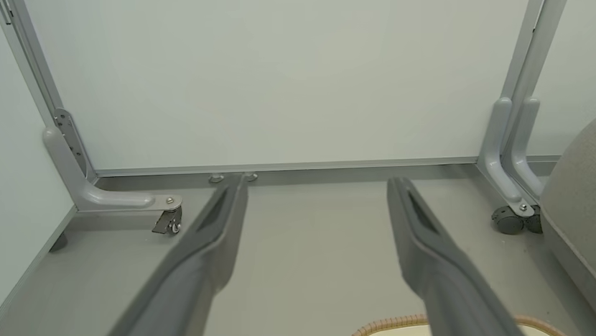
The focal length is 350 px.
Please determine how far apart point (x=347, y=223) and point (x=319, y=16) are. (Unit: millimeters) 444 mm
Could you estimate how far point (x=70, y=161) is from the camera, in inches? 27.3 in
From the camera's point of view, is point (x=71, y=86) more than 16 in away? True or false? true
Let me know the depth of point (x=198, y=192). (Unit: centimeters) 91.1 cm
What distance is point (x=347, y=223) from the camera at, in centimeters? 80.1 cm
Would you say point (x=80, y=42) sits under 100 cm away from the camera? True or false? true
